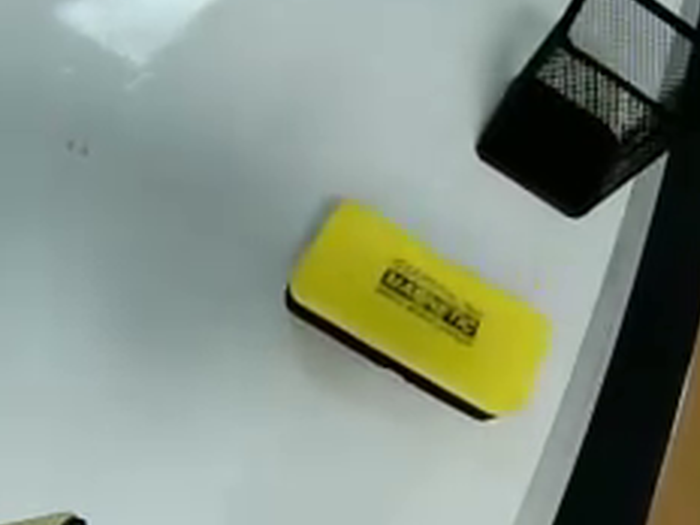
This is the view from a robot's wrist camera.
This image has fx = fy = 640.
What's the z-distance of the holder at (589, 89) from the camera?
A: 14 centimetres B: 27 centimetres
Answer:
B: 27 centimetres
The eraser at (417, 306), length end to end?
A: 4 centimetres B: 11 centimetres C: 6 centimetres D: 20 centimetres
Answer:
B: 11 centimetres
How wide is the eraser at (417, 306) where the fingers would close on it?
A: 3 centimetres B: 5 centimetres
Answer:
B: 5 centimetres
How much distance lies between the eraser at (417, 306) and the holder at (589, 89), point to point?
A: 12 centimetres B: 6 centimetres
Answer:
A: 12 centimetres
